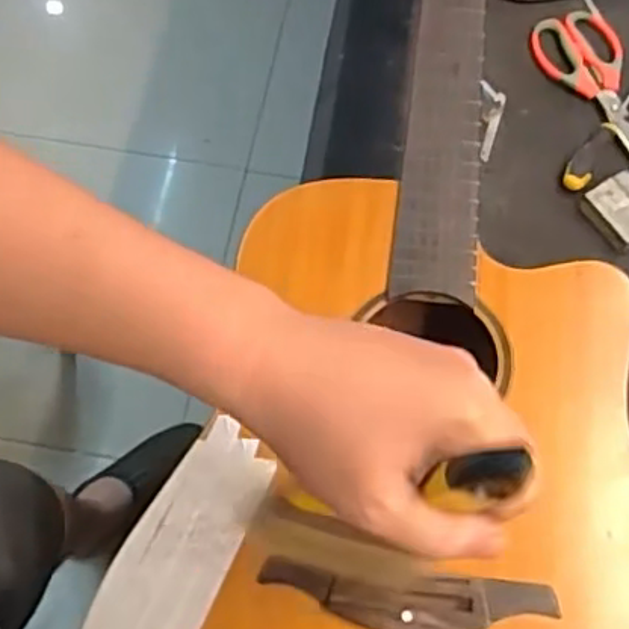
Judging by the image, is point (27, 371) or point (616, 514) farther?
point (27, 371)

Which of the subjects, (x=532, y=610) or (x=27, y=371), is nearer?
(x=532, y=610)

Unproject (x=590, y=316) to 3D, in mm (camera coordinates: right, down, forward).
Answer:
(193, 2, 595)

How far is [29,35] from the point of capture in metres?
2.340

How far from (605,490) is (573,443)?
0.036 m

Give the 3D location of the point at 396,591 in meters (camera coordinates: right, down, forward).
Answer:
(0.050, 0.167, 0.515)

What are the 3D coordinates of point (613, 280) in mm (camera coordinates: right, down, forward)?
(210, -24, 599)

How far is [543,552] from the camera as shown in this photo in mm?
530

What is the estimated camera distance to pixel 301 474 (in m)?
0.367

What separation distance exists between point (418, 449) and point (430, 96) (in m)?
0.406

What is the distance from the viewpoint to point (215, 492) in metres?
0.558

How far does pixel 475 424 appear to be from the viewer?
1.138 ft

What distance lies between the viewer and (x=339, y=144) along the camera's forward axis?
0.823 meters

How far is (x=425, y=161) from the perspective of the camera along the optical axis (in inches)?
25.66

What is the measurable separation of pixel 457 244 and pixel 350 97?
0.920 feet

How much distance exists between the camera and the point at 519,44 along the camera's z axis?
33.41 inches

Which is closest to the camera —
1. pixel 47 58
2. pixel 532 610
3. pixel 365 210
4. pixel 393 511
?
pixel 393 511

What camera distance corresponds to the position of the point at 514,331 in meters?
0.601

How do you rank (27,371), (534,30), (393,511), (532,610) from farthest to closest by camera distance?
(27,371) → (534,30) → (532,610) → (393,511)

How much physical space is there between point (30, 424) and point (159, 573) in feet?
3.249

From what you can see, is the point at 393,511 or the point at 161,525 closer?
the point at 393,511

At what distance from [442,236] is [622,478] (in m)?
0.206

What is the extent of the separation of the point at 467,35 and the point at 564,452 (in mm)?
350
